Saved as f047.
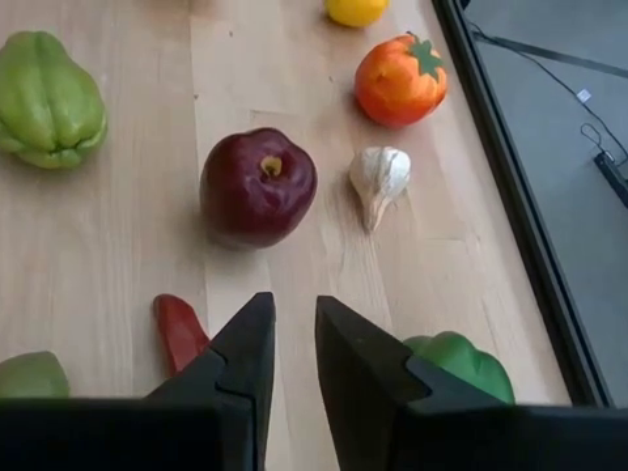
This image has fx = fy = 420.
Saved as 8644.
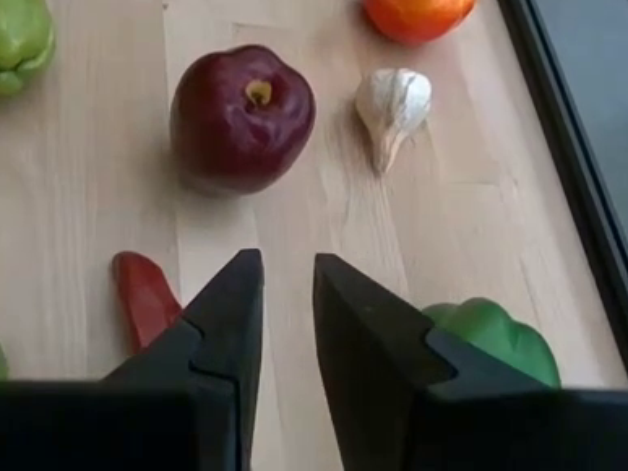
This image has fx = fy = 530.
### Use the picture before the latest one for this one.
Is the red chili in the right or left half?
left

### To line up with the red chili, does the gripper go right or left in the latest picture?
left

